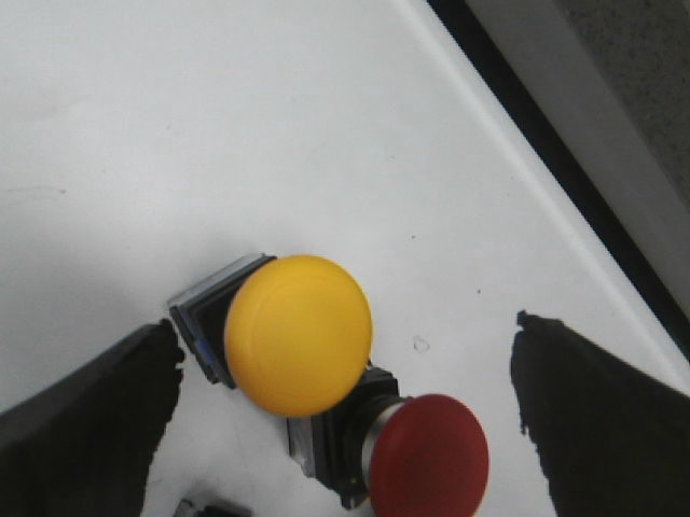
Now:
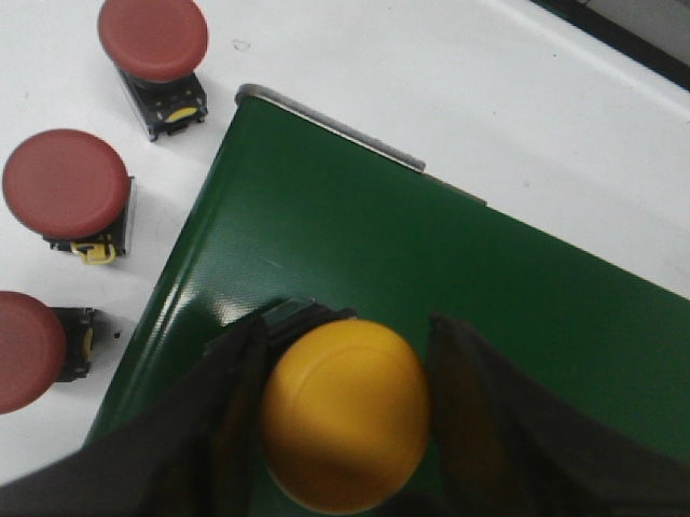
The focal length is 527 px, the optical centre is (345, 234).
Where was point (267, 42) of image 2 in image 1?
[447, 347]
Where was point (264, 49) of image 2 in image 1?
[442, 354]
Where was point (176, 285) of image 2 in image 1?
out of view
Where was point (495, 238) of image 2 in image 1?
out of view
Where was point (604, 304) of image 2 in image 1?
out of view
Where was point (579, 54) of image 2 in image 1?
out of view
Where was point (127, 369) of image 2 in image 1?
out of view
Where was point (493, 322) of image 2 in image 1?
out of view
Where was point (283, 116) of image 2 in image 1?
out of view
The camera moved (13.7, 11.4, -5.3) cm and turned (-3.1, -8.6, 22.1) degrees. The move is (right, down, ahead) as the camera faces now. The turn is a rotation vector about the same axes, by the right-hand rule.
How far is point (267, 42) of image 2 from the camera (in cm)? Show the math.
Match in image 1: (447, 347)
Lens distortion: small
Without the rotation = (447, 347) rotated by (3.1, 8.6, -22.1) degrees = (561, 259)
Parallax in x = 561 - 267 = 294 px
Pixels from centre = 561 - 345 = 216 px
Depth = (focal length × move right - pixels from centre × move ahead) / parallax = (527 × 13.7 - 216 × (-5.3)) / 294 = (7219.9 - (-1144.8)) / 294 = 8364.7 / 294 = 28.5 cm
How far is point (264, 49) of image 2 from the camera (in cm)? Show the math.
Match in image 1: (442, 354)
Lens distortion: small
Without the rotation = (442, 354) rotated by (3.1, 8.6, -22.1) degrees = (558, 268)
Parallax in x = 558 - 264 = 294 px
Pixels from centre = 558 - 345 = 213 px
Depth = (focal length × move right - pixels from centre × move ahead) / parallax = (527 × 13.7 - 213 × (-5.3)) / 294 = (7219.9 - (-1128.9)) / 294 = 8348.8 / 294 = 28.4 cm
